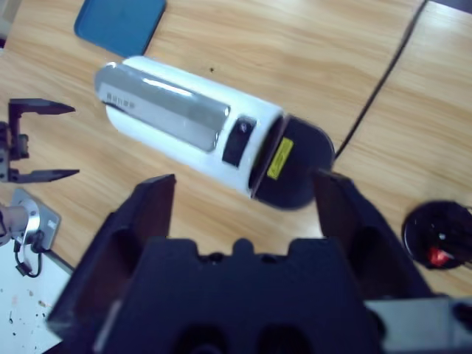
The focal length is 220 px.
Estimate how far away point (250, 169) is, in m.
0.21
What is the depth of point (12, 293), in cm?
60.9
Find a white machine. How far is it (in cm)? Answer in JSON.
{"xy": [220, 130], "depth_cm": 21.1}
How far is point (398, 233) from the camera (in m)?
0.37
